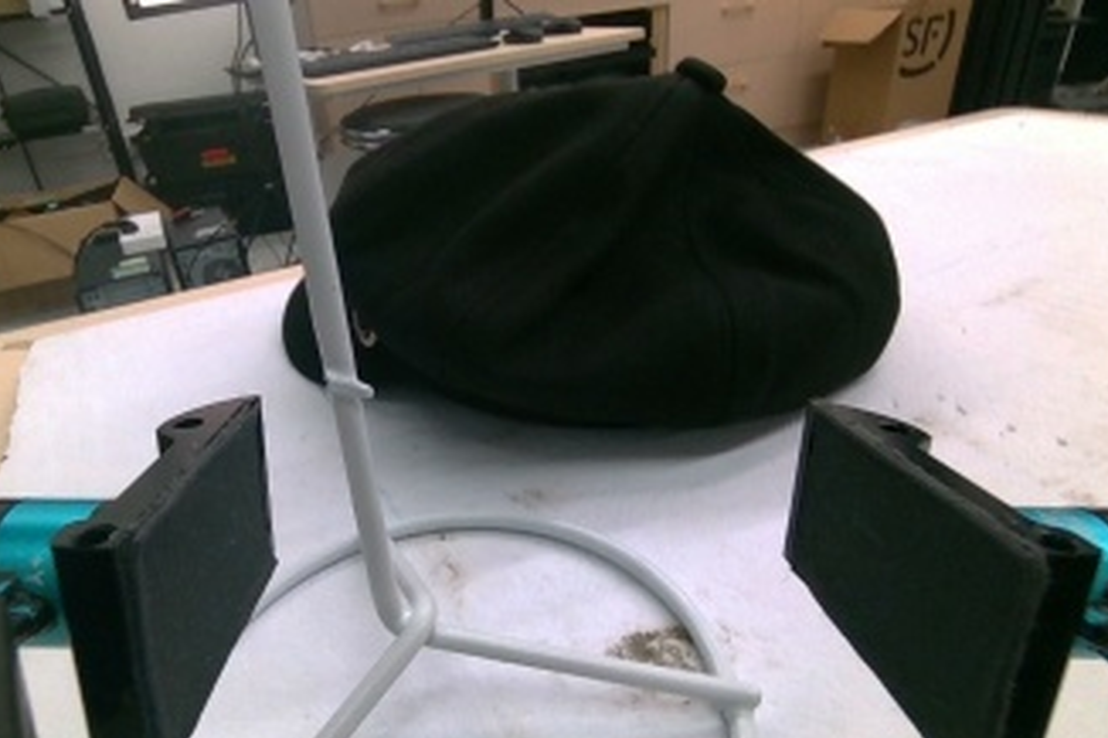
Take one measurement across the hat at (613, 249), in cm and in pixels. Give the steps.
Real size ≈ 12.5 cm
Edges: (584, 83), (644, 422)
Size in the image = √((644 − 584)² + (422 − 83)²) = 344 px
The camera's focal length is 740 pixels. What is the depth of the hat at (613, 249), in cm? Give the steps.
Depth = focal length × real size ÷ size in the image = 740 × 12.5 ÷ 344 = 26.9 cm
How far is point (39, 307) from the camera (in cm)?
225.2
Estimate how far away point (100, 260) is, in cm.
152.8
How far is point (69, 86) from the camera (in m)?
2.633
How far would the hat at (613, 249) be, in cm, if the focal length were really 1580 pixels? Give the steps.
Depth = focal length × real size ÷ size in the image = 1580 × 12.5 ÷ 344 = 57.4 cm
